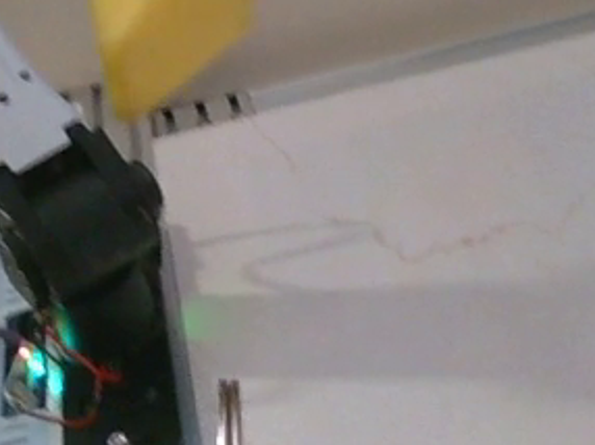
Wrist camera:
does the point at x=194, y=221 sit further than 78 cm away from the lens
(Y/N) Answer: N.
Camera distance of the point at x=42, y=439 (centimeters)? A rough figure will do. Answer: 47 cm.
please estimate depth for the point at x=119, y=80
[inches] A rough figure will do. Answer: 4 in.
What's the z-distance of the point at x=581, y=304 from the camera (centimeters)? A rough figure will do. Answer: 50 cm.
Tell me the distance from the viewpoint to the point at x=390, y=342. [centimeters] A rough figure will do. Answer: 49 cm.
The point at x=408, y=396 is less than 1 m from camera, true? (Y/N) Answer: Y.
